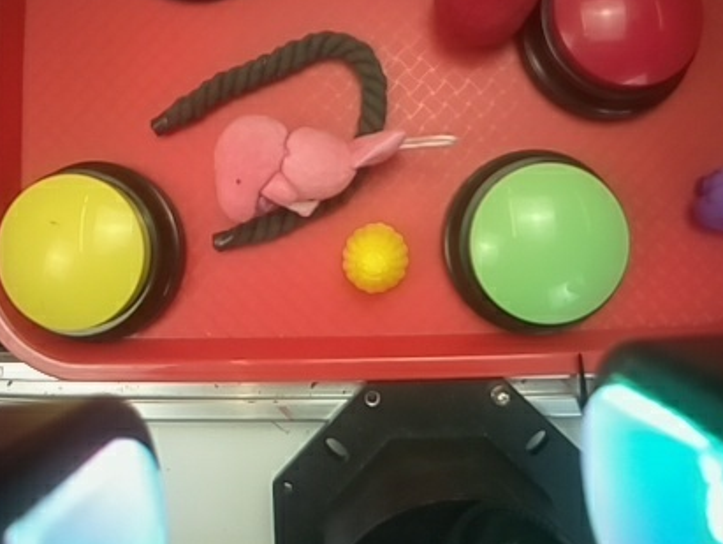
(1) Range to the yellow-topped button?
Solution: approx. 25.2 cm
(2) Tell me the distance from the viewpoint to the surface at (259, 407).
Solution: approx. 29.1 cm
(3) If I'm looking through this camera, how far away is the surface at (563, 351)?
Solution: approx. 27.9 cm
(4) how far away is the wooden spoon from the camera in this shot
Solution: I don't see a wooden spoon.
